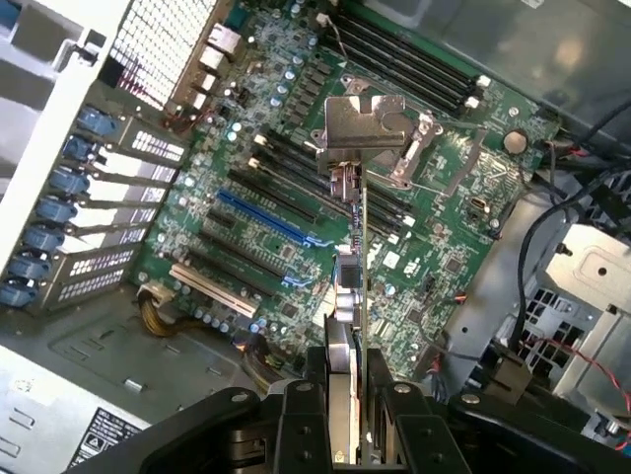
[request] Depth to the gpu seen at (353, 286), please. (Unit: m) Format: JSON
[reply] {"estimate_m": 0.143}
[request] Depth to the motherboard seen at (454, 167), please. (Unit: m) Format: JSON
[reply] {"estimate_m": 0.347}
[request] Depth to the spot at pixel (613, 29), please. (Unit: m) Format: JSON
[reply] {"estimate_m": 0.224}
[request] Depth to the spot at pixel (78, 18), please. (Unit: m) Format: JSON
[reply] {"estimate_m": 0.371}
